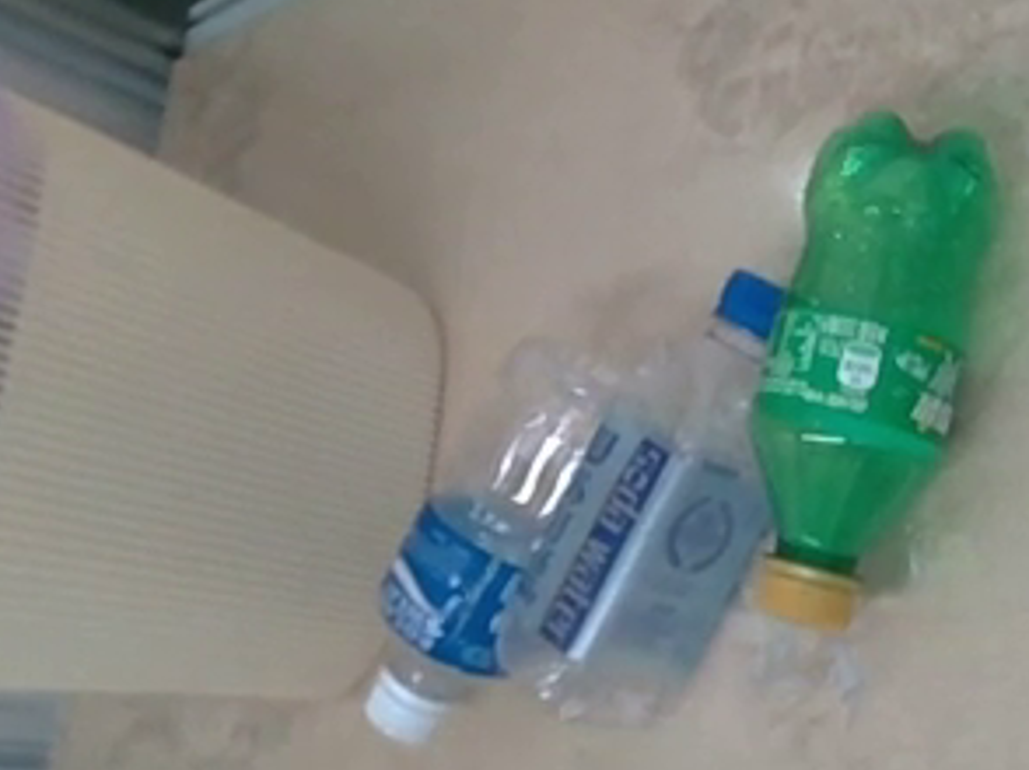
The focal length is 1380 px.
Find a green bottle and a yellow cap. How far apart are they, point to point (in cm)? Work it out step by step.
Green bottle: pixel (901, 208), depth ≈ 42.3 cm
Yellow cap: pixel (813, 596), depth ≈ 41.6 cm
Offset in the image plane ≈ 12.1 cm
Depth offset = 42.3 − 41.6 = 0.7 cm
Distance = √(offset in the image plane² + depth offset²) = √(12.1² + 0.7²) = 12.1 cm
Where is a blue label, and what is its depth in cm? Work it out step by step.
Location: (449, 586)
Edge pixels: (427, 655), (480, 549)
Span in the image = √((480 − 427)² + (655 − 549)²) = 119 px
Real span ≈ 4.5 cm
Distance from the camera = focal length × real span / span in the image = 1380 × 4.5 / 119 = 52.2 cm
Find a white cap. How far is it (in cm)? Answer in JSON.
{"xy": [400, 715], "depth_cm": 52.3}
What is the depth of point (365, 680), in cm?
61.3
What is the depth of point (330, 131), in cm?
75.8
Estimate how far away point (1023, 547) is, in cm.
42.0
